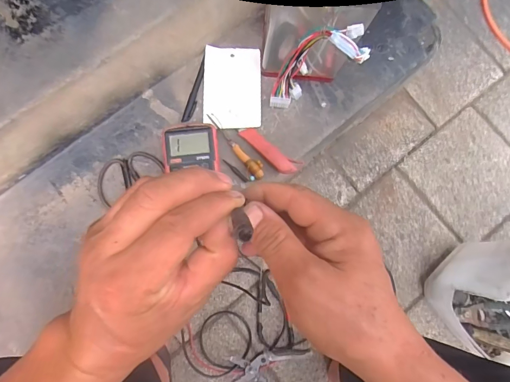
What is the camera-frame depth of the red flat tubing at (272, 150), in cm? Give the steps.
Opposite edges: (239, 130), (296, 171)
True size across the view ≈ 11.9 cm
Size in pixels = √((296 - 239)² + (171 - 130)²) = 70 px
Focal length ≈ 350 px
Distance = focal length · true size / size in pixels = 350 · 11.9 / 70 = 59.5 cm
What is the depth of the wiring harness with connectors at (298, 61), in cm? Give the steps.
Opposite edges: (273, 86), (364, 31)
True size across the view ≈ 16.5 cm
Size in pixels = √((364 - 273)² + (86 - 31)²) = 106 px
Distance = focal length · true size / size in pixels = 350 · 16.5 / 106 = 54.5 cm
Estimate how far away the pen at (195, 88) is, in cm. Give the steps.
Opposite edges: (204, 54), (182, 122)
True size across the view ≈ 12.7 cm
Size in pixels = √((204 - 182)² + (122 - 54)²) = 71 px
Distance = focal length · true size / size in pixels = 350 · 12.7 / 71 = 62.6 cm
